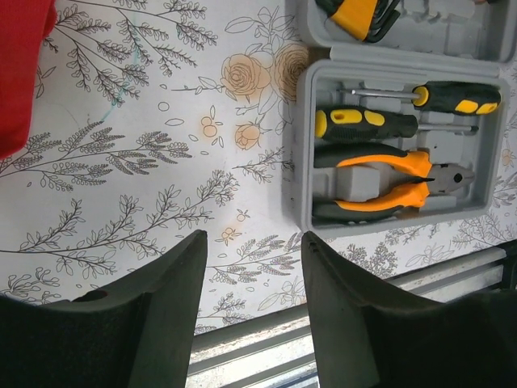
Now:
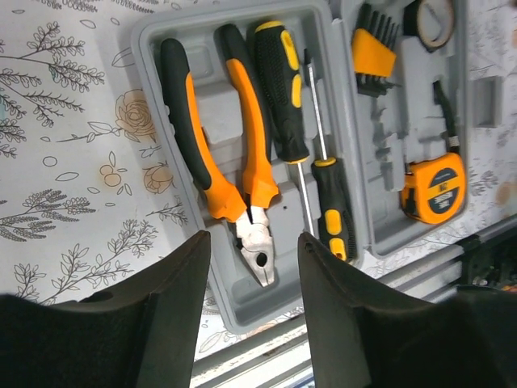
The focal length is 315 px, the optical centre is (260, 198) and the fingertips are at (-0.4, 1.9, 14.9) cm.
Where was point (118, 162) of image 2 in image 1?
[216, 116]
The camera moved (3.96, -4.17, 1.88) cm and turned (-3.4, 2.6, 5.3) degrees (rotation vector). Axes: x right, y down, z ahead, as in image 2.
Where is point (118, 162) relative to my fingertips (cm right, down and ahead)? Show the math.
Match in image 1: (216, 116)
Lens distortion: small
Corrected for the turn = (216, 116) rotated by (3.4, -2.6, -5.3) degrees = (192, 100)
Shift in x = 192 - 118 = 74 px
Pixels from centre = 192 - 260 = -68 px
Depth = (focal length · move right - pixels from centre · move ahead) / shift = (315 · 3.96 - (-68) · 1.88) / 74 = (1247.4 - (-127.84)) / 74 = 1375.24 / 74 = 18.6 cm
Right of the camera = (x - centre x) · depth / focal length = (118 - 260) · 18.6 / 315 = -8.4 cm
Down from the camera = (y - centre y) · depth / focal length = (162 - 198) · 18.6 / 315 = -2.1 cm
From the fingertips = (right, down, depth) - fingertips = (-8.4, -2.1, 18.6) - (-0.4, 1.9, 14.9) = (-8.0, -4.0, 3.7) cm
Would the fingertips close on that exact spot? no
